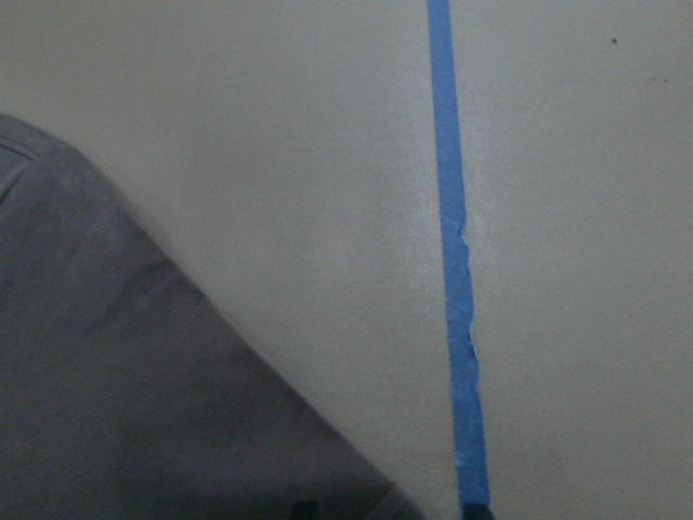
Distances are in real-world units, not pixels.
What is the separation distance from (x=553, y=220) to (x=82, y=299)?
0.604 feet

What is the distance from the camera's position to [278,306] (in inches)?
7.37

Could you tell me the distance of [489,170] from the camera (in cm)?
20.2

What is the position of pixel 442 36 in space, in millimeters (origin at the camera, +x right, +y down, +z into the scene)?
(43, -101, 229)

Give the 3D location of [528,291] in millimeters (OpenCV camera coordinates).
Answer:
(66, 12, 183)

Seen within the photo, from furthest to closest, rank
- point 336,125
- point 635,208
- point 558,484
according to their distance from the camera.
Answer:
point 336,125, point 635,208, point 558,484

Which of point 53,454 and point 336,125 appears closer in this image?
point 53,454

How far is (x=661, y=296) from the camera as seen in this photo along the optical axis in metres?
0.18

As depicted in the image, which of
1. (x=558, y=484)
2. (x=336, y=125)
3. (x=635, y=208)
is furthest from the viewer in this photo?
(x=336, y=125)

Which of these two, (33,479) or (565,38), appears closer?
(33,479)

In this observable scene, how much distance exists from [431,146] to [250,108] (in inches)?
3.20

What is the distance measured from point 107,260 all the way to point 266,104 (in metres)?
0.09

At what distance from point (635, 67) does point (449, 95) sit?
0.265 ft

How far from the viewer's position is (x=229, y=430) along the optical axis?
17.2 cm

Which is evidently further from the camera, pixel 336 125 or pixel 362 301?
pixel 336 125

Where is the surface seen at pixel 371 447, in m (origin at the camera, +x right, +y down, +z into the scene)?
(0.008, 0.063, 0.167)

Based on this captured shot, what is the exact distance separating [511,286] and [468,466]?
0.07 metres

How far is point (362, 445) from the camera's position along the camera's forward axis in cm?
16.7

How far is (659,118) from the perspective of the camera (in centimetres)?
20.5

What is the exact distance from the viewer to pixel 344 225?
0.648 ft

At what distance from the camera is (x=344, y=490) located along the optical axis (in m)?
0.16

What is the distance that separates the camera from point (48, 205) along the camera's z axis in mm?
209

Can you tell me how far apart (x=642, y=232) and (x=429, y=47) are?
0.12 metres
